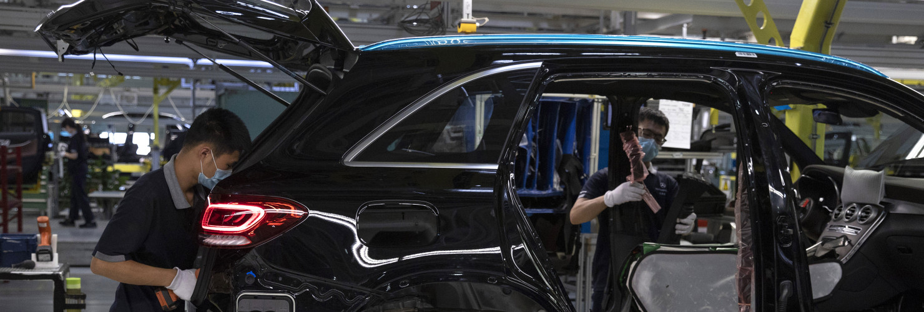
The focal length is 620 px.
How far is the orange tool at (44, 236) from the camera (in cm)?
369.7
